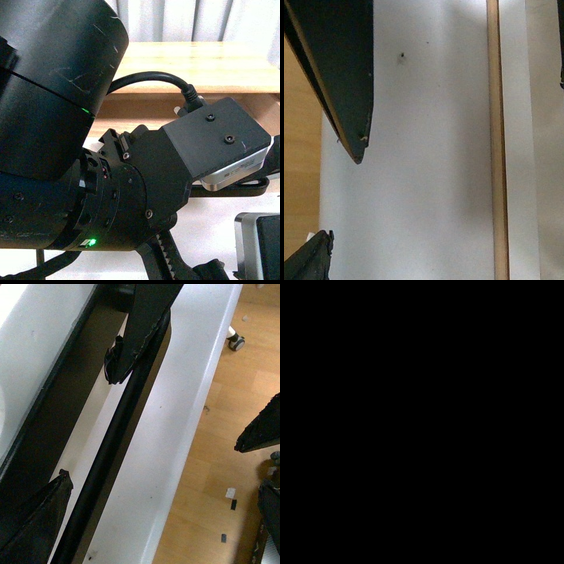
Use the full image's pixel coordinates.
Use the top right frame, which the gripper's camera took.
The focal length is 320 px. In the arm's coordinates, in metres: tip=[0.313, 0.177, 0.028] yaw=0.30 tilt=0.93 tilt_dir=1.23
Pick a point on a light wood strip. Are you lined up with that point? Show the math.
Light wood strip: pixel (495, 163)
Going straight down, the gripper lands at: (302, 221)
Gap right in the picture: about 0.176 m
Gap up in the picture: about 0.057 m
Picture right, in the arm's axes = (cos(yaw), sin(yaw)) = (cos(0.30), sin(0.30)) = (0.955, 0.296)
Picture up, in the arm's axes = (-sin(yaw), cos(yaw)) = (-0.296, 0.955)
Move = gap right * picture right + gap up * picture up = 0.176 * (0.955, 0.296) + 0.057 * (-0.296, 0.955) = (0.151, 0.107) m
New position = tip + move = (0.313, 0.177) + (0.151, 0.107) = (0.464, 0.284) m
Length of the move = sqrt(0.151^2 + 0.107^2) = 0.185 m
Lined up (within 0.02 m)? 0.185 >= 0.02, so no
